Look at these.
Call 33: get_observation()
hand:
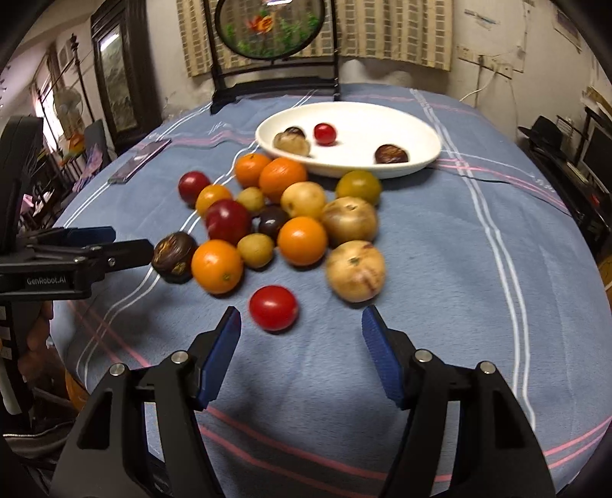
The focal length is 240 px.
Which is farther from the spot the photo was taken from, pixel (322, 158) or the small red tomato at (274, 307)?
pixel (322, 158)
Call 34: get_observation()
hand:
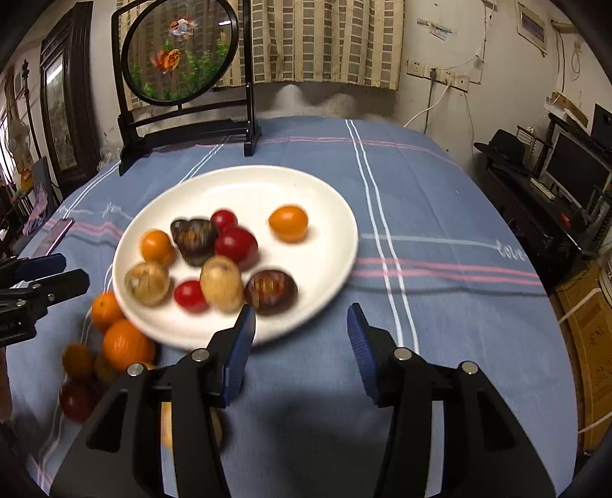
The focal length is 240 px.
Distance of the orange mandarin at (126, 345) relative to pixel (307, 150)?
around 40.5 cm
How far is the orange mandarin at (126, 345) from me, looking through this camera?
around 12.4 cm
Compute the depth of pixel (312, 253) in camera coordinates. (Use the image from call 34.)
around 22.8 cm
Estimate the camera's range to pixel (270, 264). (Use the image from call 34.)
around 22.1 cm
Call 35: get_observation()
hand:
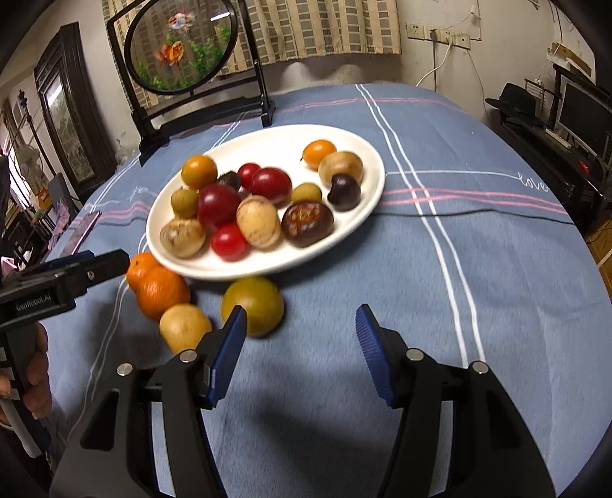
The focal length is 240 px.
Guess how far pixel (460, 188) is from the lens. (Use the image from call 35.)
around 19.7 cm
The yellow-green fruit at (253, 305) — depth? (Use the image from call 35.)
around 13.4 cm
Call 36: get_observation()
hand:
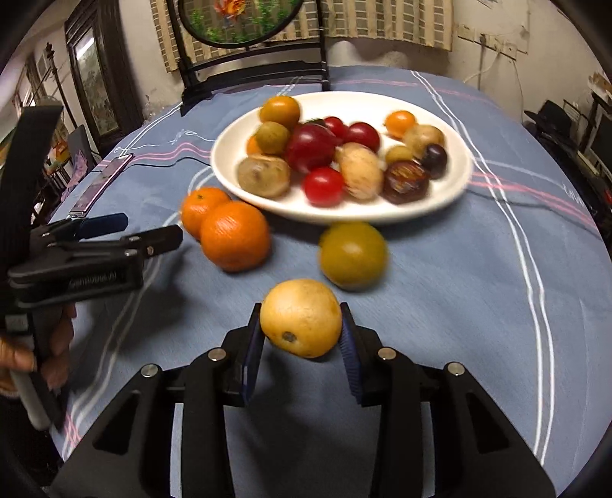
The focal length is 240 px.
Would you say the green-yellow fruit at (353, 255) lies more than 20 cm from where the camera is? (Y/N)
N
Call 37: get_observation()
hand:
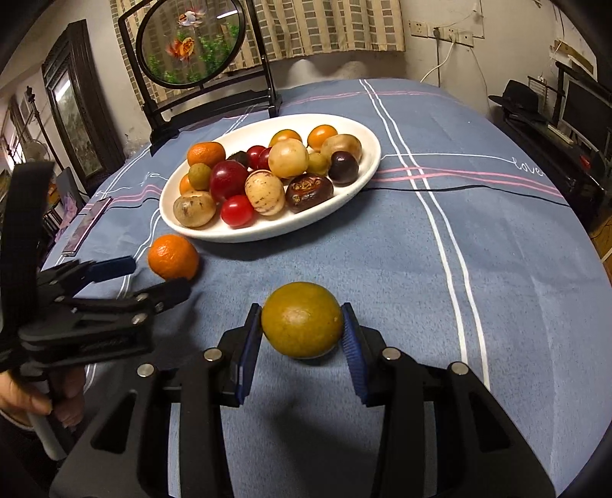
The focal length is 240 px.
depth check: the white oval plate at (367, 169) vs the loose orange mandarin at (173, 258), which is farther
the white oval plate
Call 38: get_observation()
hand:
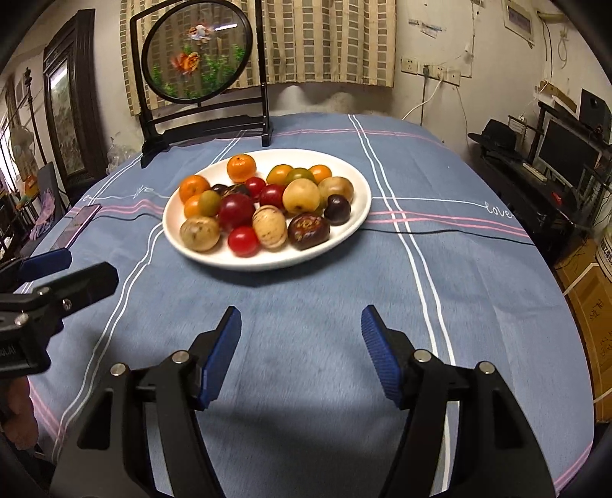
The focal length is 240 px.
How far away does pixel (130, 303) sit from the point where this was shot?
around 19.4 cm
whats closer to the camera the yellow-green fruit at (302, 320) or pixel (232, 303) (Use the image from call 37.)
the yellow-green fruit at (302, 320)
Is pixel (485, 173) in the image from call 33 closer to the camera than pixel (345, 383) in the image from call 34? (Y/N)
N
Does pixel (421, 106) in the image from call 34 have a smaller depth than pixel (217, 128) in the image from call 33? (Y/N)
N
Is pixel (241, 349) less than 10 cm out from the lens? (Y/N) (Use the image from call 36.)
Y
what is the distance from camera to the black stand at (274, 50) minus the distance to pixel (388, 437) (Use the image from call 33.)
around 35.9 cm
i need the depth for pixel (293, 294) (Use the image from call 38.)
around 20.1 cm
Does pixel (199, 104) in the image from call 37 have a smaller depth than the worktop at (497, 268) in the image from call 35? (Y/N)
N
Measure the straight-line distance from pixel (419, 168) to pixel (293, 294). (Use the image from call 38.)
around 31.5 cm
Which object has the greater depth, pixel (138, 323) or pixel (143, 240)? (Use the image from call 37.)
pixel (143, 240)
